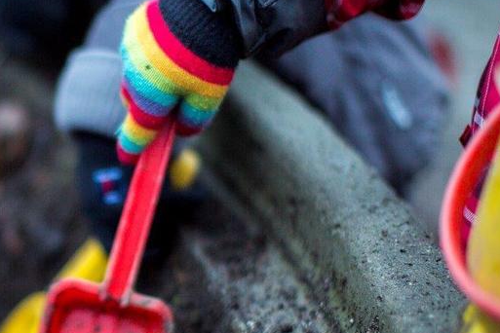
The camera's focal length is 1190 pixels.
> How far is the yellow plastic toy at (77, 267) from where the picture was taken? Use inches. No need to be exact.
35
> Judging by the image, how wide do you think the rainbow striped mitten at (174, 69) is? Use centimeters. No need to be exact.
6
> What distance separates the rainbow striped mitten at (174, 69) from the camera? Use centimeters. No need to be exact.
66
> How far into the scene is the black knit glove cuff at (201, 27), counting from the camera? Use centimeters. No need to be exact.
66
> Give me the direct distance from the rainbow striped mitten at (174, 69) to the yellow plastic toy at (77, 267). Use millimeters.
261
